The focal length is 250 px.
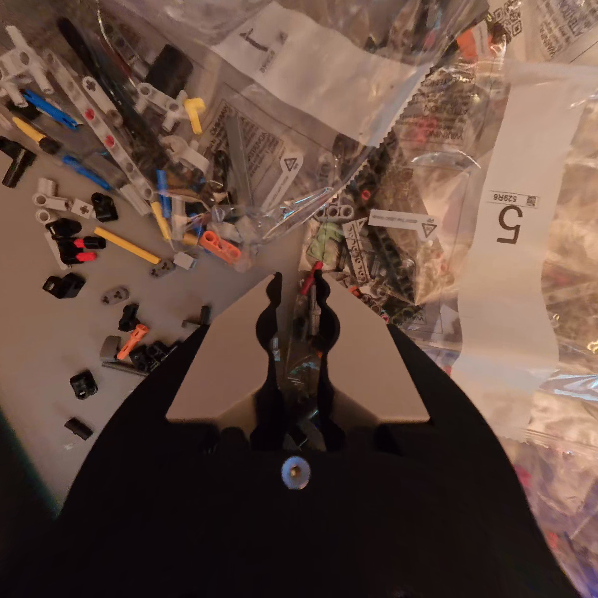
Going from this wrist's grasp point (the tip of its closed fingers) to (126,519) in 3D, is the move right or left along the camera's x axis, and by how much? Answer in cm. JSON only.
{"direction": "left", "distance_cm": 3.0}

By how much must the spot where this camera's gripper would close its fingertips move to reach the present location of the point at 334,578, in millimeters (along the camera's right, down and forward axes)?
(5, 57, -115)

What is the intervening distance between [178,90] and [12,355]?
0.614 feet

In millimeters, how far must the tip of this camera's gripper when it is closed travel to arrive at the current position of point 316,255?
17

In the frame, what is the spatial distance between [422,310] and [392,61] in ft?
0.417

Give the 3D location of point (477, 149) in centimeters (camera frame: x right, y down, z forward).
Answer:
(9.3, -7.8, 13.1)

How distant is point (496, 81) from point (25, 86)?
23.8cm

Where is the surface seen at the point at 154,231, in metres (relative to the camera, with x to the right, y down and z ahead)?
(-0.088, -0.042, 0.154)

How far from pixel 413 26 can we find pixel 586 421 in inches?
8.72

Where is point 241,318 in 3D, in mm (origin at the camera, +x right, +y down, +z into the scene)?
(-22, 7, 97)

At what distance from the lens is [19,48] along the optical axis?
118mm

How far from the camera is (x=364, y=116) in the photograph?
124mm

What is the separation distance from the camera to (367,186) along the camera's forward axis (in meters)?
0.140

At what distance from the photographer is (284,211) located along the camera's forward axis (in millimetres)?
145

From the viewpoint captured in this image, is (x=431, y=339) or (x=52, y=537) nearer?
(x=52, y=537)

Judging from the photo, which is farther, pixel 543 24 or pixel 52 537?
pixel 543 24

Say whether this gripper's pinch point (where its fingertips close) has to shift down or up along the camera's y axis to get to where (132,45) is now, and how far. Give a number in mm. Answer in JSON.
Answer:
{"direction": "up", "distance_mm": 124}

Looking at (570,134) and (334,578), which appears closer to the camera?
(334,578)

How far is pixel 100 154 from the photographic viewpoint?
0.447 feet

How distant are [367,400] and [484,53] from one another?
0.618 ft

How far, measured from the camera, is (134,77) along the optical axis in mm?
138

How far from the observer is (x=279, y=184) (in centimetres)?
14.3

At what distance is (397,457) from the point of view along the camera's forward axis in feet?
0.171

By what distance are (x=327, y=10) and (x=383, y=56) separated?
50mm

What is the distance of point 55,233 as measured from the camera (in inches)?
5.68
